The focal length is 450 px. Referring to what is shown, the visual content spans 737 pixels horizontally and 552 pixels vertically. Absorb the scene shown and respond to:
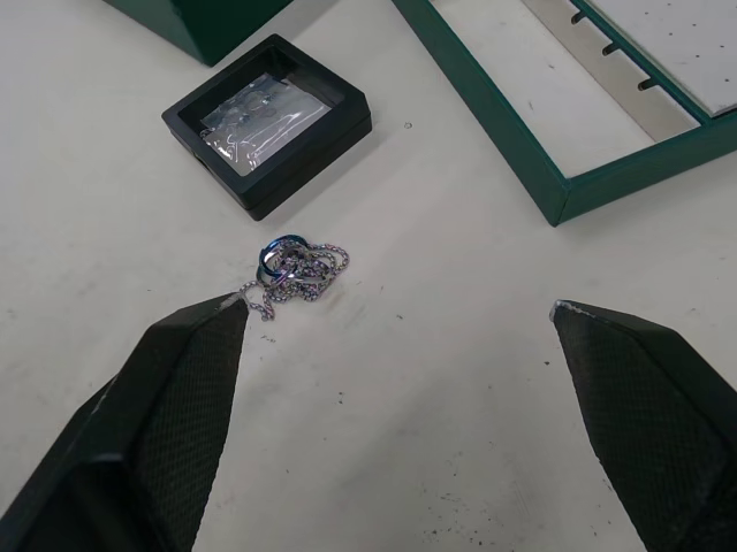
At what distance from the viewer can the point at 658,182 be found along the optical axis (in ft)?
0.539

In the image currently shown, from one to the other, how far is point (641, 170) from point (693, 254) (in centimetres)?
3.4

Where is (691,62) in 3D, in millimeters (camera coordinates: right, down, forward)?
(119, -78, 163)

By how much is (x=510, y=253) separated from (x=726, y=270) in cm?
6.9

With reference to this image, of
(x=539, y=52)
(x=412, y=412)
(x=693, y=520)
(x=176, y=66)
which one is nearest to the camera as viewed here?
(x=693, y=520)

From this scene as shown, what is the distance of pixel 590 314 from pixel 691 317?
0.263 feet

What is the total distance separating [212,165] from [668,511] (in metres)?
0.183

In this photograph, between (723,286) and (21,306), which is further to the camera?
(21,306)

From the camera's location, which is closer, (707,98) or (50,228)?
(707,98)

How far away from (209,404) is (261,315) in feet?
0.300

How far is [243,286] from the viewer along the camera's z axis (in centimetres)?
17.4

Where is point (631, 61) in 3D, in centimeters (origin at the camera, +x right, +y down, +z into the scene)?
(10.1, -8.2, 17.0)

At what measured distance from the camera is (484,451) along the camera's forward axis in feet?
0.442

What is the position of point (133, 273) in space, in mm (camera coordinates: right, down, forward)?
(-98, -1, 187)

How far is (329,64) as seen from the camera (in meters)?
0.223

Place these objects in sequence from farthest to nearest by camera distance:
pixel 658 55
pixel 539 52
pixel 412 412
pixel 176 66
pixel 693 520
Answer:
1. pixel 176 66
2. pixel 539 52
3. pixel 658 55
4. pixel 412 412
5. pixel 693 520

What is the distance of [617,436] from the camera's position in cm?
7.9

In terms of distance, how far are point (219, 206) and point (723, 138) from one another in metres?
0.193

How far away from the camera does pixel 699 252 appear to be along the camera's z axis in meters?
0.152

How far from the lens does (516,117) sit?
0.163 m

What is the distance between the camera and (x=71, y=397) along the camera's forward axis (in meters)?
0.167

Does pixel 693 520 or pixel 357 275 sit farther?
pixel 357 275

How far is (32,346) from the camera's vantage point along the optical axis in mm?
180
